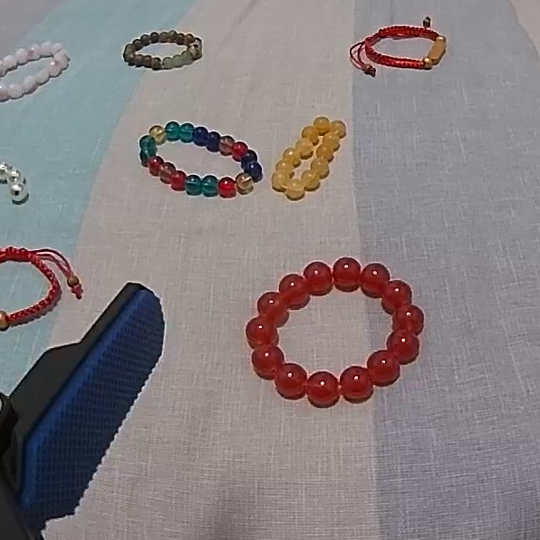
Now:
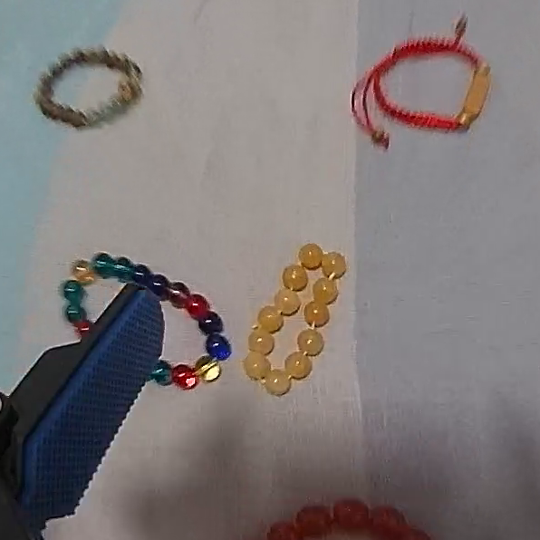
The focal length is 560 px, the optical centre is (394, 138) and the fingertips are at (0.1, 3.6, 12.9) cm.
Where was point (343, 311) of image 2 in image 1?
[344, 155]
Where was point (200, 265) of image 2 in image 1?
[243, 130]
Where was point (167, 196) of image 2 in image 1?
[220, 99]
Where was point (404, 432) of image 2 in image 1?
[387, 219]
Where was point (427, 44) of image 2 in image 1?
[402, 28]
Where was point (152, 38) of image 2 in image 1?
[207, 30]
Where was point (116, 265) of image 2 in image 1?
[182, 129]
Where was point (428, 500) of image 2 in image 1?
[407, 265]
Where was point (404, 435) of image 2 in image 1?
[387, 221]
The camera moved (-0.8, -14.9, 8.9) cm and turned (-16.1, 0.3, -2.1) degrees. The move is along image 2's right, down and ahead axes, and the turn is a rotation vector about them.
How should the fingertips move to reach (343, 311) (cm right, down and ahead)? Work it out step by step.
Same point in image 1: (344, 155)
Lens distortion: small
Without the rotation = (344, 155) rotated by (16.1, -0.3, 2.1) degrees = (342, -7)
Disparity in y = -7 - 311 = -318 px
Pixels from centre = -7 - 138 = -145 px
Depth = (focal length · move down - pixels from centre · move ahead) / disparity = (560 · (-14.9) - (-145) · 8.9) / (-318) = (-8344 - (-1290.5)) / (-318) = -7053.5 / (-318) = 22.2 cm
Right of the camera ≈ -2.1 cm
Down from the camera ≈ 7.2 cm
Offset = (right, down, depth) - fingertips = (-2.1, 7.2, 22.2) - (0.1, 3.6, 12.9) = (-2.2, 3.6, 9.3) cm
Would the fingertips close on that exact spot? no
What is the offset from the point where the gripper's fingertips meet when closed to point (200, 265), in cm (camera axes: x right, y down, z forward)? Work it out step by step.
Same point in image 1: (243, 130)
Lens distortion: large, but it mostly cancels out here
Without the rotation = (243, 130) rotated by (16.1, -0.3, 2.1) degrees = (236, -38)
Disparity in y = -38 - 265 = -303 px
Pixels from centre = -38 - 138 = -176 px
Depth = (focal length · move down - pixels from centre · move ahead) / disparity = (560 · (-14.9) - (-176) · 8.9) / (-303) = (-8344 - (-1566.4)) / (-303) = -6777.6 / (-303) = 22.4 cm
Right of the camera ≈ -8.2 cm
Down from the camera ≈ 5.4 cm
Offset = (right, down, depth) - fingertips = (-8.2, 5.4, 22.4) - (0.1, 3.6, 12.9) = (-8.3, 1.8, 9.5) cm
Would the fingertips close on that exact spot? no
